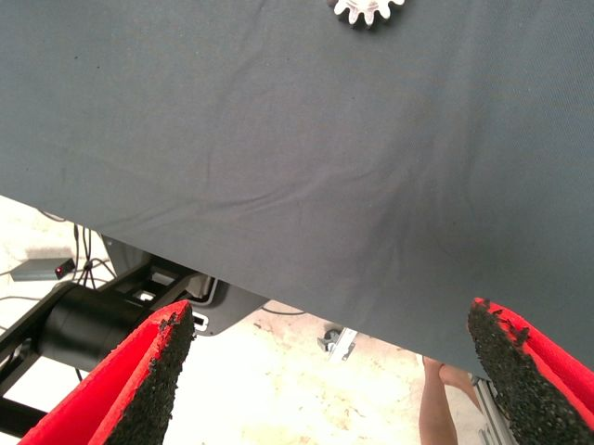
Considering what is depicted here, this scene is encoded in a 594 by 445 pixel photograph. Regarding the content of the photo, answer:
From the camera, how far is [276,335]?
56.65 inches

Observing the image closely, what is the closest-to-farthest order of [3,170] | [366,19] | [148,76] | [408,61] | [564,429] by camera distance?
1. [564,429]
2. [366,19]
3. [408,61]
4. [148,76]
5. [3,170]

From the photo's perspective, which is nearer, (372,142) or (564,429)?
(564,429)

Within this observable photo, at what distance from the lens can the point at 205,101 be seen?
0.26 m

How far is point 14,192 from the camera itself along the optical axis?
0.30 m

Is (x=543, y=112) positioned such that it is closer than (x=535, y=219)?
Yes

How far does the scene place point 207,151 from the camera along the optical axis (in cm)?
27.3

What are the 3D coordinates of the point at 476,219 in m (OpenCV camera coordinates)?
(0.135, 0.001, 0.275)

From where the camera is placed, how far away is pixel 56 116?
10.61 inches

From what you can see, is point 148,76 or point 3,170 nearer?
point 148,76

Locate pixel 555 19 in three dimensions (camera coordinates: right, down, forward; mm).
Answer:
(154, -121, 216)

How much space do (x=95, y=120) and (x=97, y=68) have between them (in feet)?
0.13

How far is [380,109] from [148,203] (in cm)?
19.7

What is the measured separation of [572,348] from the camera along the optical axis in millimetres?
308

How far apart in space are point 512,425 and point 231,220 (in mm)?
243

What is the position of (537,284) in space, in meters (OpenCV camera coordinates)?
(0.193, 0.055, 0.290)

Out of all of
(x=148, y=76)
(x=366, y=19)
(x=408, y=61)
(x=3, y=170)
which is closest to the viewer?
(x=366, y=19)

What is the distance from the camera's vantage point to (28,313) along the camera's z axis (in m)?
0.52

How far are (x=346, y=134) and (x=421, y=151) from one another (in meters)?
0.06

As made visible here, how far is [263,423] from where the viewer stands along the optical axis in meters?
1.58

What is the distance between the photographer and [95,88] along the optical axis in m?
0.26

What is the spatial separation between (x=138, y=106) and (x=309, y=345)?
1334 millimetres

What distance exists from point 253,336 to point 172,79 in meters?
1.33
